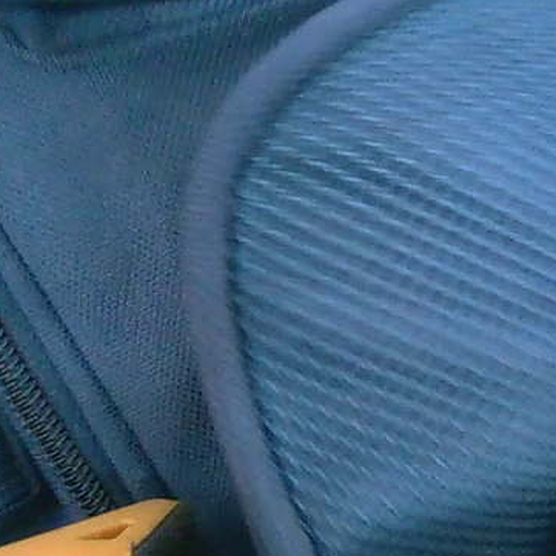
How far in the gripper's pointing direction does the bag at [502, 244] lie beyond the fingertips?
1.1 centimetres

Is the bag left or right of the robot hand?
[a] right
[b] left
a

